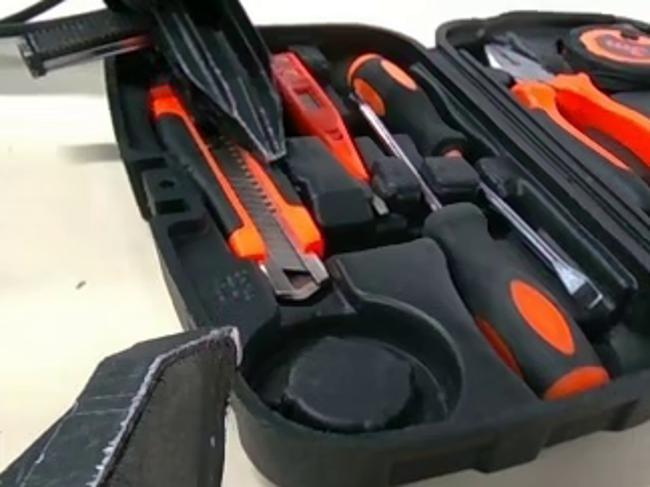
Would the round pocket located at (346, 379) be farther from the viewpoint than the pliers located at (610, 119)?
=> no
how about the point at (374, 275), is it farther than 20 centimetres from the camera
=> yes
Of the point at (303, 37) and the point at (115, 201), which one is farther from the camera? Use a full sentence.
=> Seen from the camera, of the point at (115, 201) and the point at (303, 37) the further one is the point at (303, 37).
